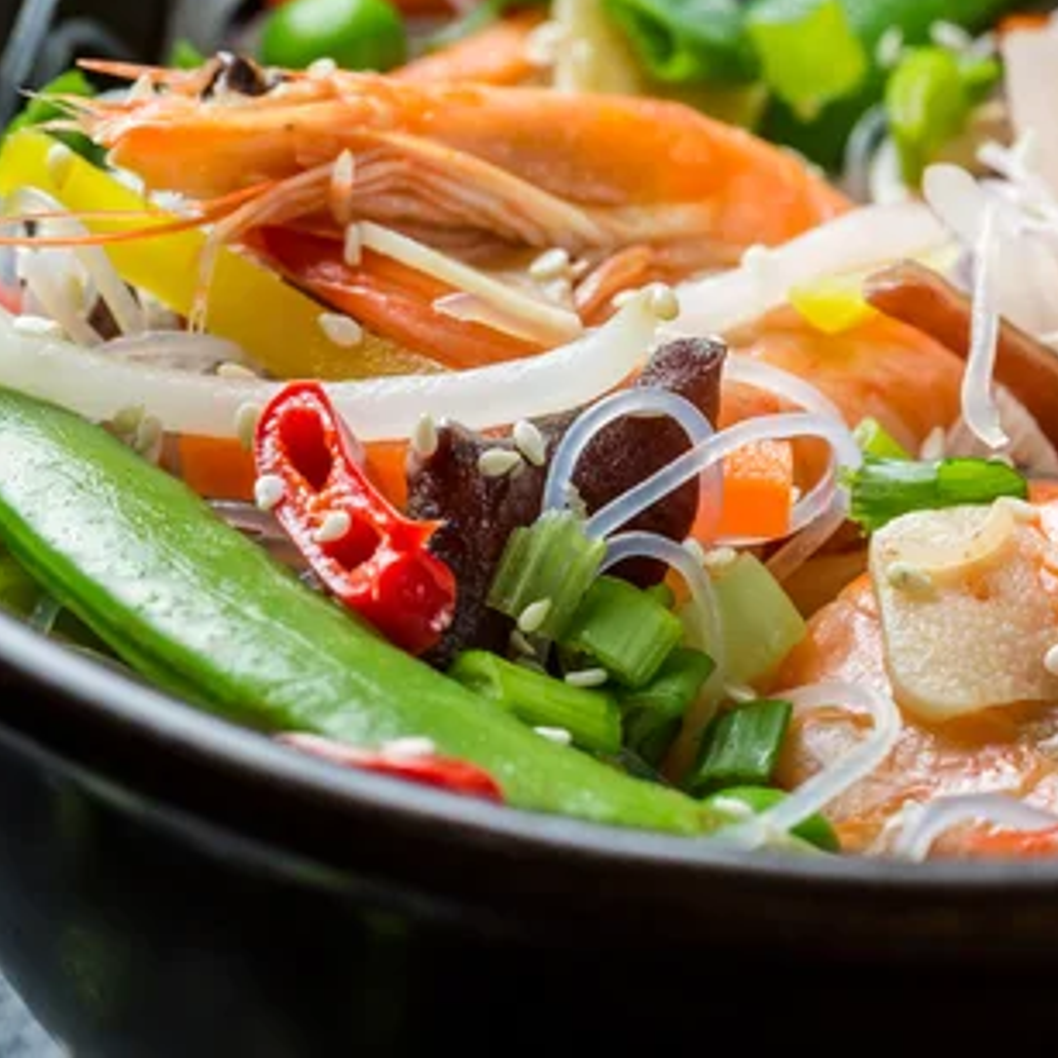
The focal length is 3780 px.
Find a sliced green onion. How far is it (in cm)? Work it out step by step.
Position in the image: (546, 701)
Edge pixels: (453, 663), (622, 735)
Apparent span = √((622 - 453)² + (735 - 663)²) = 184 px
Physical span ≈ 1.5 cm
Distance = focal length × physical span / apparent span = 3780 × 1.5 / 184 = 30.8 cm
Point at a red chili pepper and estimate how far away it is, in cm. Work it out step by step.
Position in the image: (349, 522)
Edge pixels: (270, 404), (435, 642)
Apparent span = √((435 - 270)² + (642 - 404)²) = 290 px
Physical span ≈ 2.4 cm
Distance = focal length × physical span / apparent span = 3780 × 2.4 / 290 = 31.3 cm
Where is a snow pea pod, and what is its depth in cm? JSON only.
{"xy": [242, 611], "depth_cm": 30.4}
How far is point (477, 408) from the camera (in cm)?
33.4
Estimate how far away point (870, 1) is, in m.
0.43
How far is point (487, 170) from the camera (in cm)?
36.2
